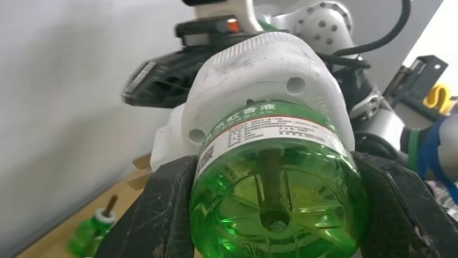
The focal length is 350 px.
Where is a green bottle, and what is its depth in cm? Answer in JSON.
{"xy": [280, 203], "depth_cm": 8.0}
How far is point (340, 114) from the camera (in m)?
0.109
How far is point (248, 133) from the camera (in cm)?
8.1
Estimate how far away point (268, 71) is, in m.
0.101
